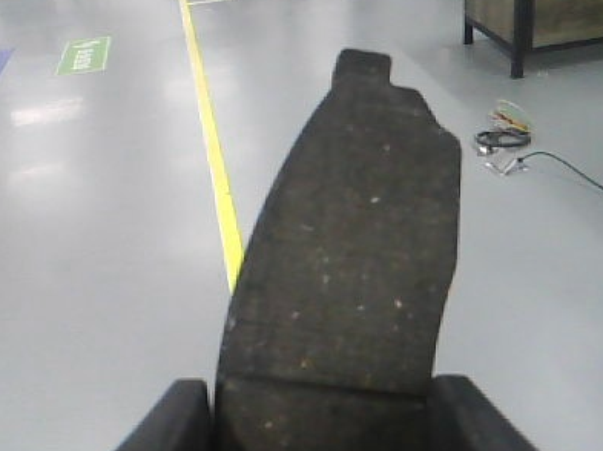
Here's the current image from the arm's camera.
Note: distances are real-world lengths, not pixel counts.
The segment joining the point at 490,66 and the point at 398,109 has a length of 352.4 cm.
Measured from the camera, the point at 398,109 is 14.8 cm away.
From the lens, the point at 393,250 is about 13.5 cm away.
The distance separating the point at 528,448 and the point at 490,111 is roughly 302.5 cm.
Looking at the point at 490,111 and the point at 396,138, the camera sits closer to the point at 396,138.
